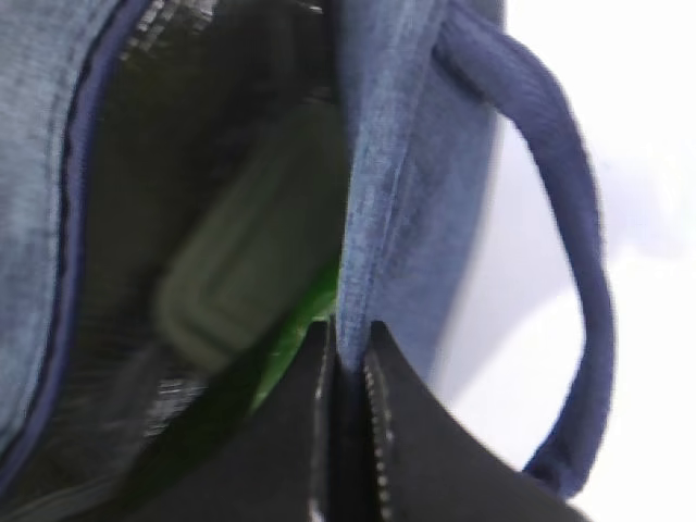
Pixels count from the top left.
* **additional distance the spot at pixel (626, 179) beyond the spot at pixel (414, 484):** 23.9 centimeters
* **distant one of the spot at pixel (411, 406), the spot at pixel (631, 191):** The spot at pixel (631, 191)
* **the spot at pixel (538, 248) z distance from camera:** 30.5 centimeters
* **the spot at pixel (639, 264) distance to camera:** 29.2 centimeters
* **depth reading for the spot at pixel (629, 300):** 28.9 centimeters
